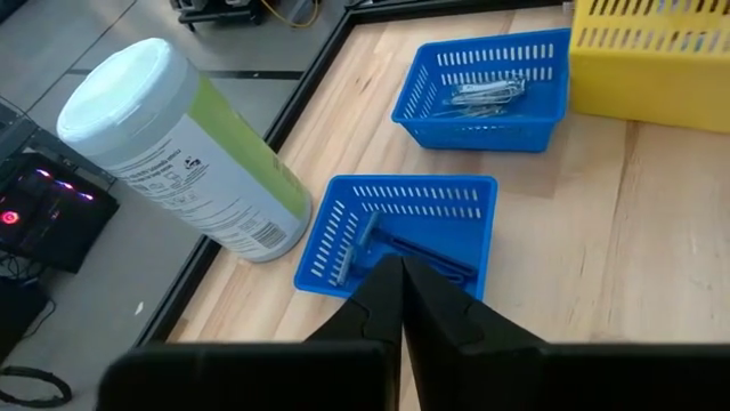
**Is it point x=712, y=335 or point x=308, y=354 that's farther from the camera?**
point x=712, y=335

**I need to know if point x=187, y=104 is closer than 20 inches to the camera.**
Yep

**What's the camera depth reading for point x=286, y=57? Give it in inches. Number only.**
94.2

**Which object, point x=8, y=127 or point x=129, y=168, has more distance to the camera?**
point x=8, y=127

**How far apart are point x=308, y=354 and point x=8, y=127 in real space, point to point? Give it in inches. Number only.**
104.8

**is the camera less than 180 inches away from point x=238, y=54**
Yep

